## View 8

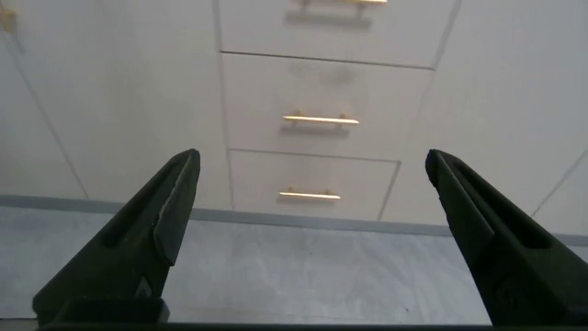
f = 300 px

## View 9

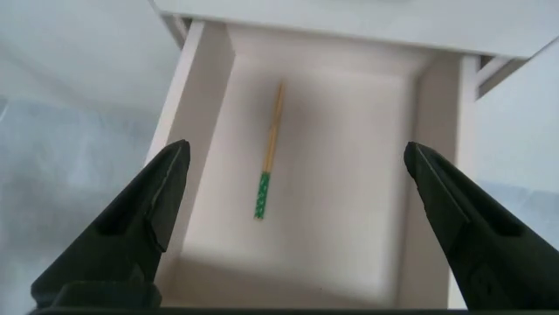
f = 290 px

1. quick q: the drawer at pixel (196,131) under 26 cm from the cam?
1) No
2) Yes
1
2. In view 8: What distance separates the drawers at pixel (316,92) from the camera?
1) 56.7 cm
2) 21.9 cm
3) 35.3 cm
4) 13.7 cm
1
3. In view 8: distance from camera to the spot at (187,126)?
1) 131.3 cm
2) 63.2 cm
2
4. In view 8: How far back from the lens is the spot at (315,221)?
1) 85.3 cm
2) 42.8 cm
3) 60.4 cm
1
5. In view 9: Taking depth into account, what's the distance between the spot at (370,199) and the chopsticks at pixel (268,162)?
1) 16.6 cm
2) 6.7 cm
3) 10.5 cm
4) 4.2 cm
1
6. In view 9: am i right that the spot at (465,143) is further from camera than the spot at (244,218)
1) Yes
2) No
2
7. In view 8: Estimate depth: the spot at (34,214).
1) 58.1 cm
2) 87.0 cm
2
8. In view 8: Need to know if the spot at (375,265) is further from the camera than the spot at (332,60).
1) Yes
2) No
1
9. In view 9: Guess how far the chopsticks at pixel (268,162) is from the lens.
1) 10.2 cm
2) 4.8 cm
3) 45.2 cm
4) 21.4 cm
3
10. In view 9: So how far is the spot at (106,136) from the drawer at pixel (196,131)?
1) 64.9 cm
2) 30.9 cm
1
